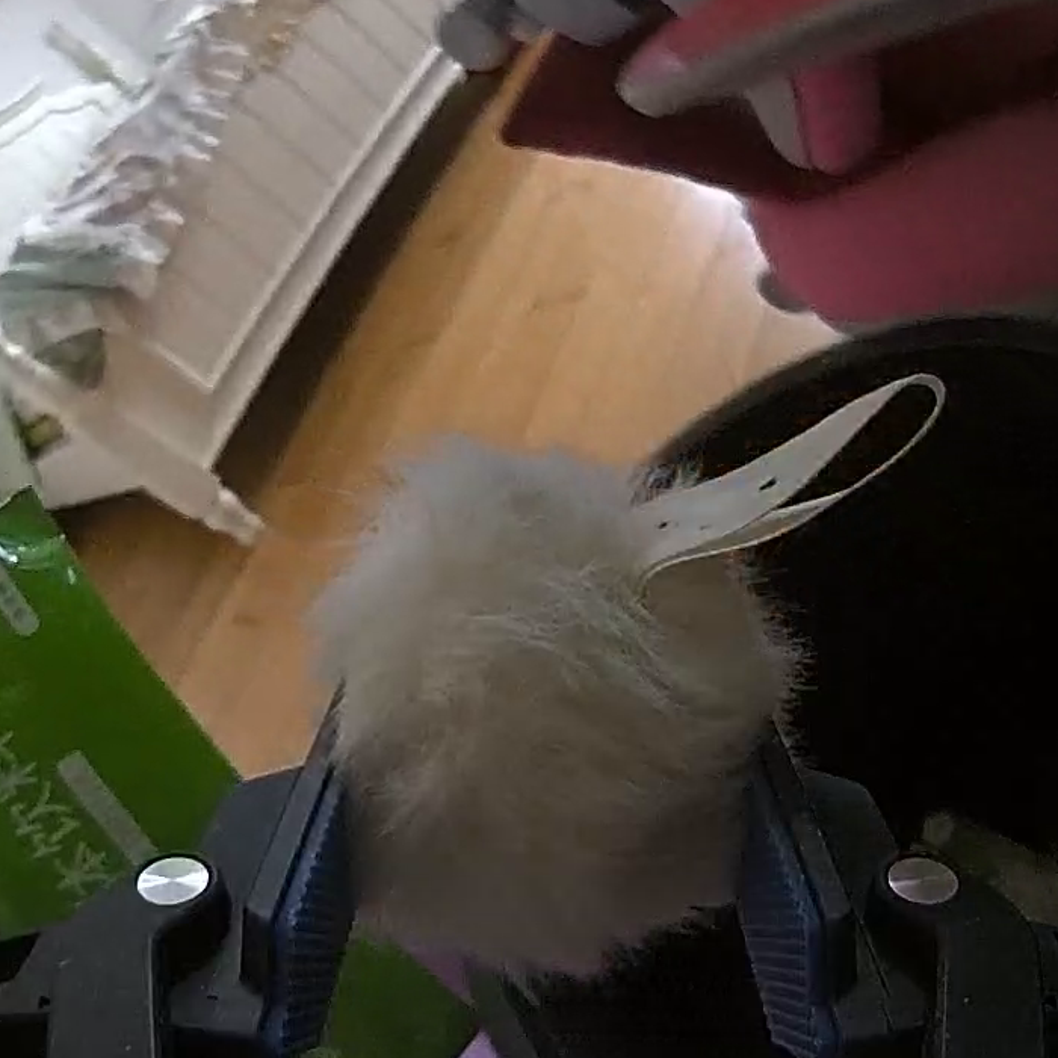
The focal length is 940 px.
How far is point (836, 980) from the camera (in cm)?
6.6
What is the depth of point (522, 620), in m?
0.10
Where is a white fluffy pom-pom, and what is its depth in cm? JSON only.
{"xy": [547, 724], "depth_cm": 9.5}
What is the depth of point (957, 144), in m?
0.36
